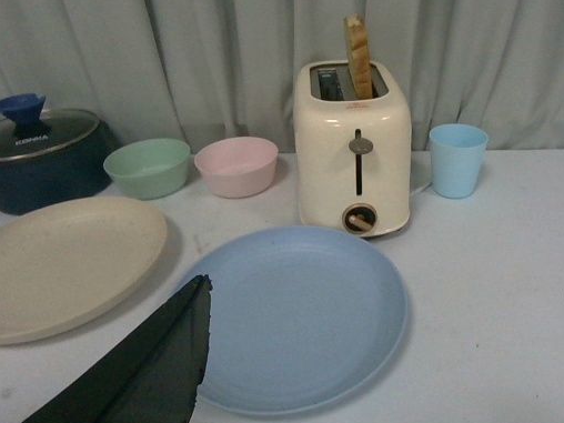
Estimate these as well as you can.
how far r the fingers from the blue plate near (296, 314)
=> 34.5 cm
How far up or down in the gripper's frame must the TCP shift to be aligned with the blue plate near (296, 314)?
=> down: 25.6 cm
